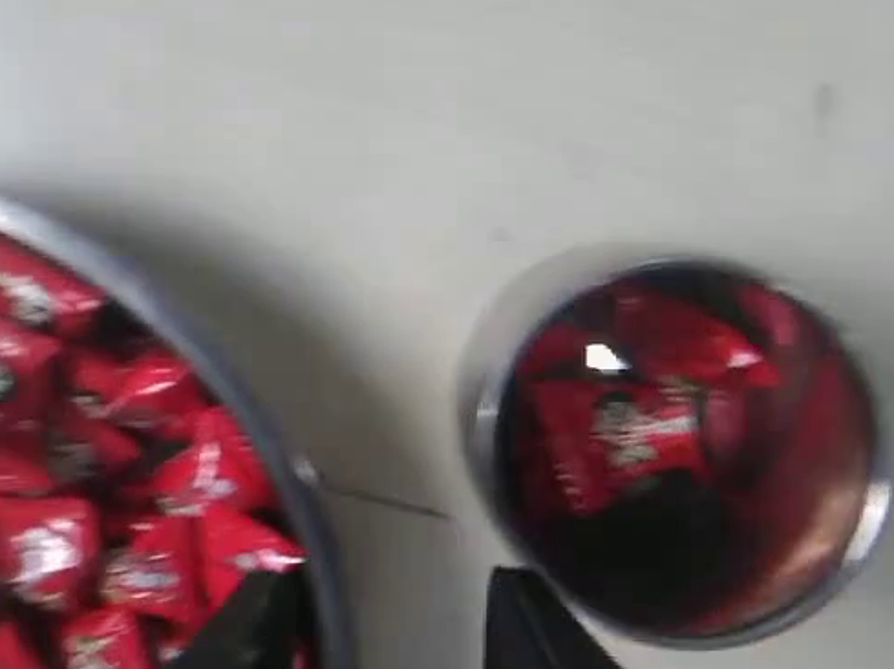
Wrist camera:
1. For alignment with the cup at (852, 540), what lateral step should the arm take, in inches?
Right by 3.0 inches.
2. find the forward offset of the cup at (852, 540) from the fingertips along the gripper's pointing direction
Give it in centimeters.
Approx. 3.0 centimeters.
